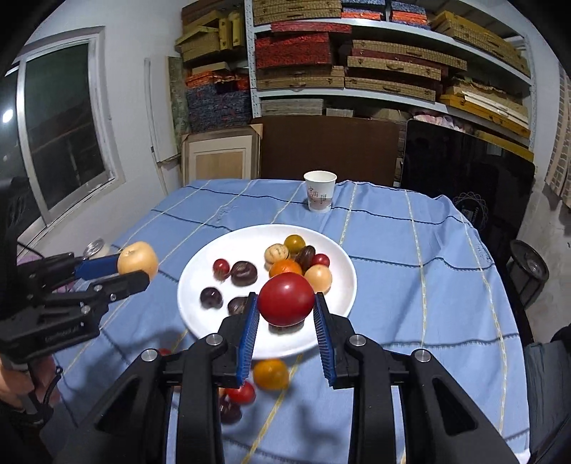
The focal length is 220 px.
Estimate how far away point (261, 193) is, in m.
0.597
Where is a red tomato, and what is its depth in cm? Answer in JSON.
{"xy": [286, 298], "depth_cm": 11.0}
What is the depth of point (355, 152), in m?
1.150
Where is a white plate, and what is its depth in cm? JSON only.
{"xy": [246, 243], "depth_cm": 39.2}
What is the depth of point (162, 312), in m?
0.292
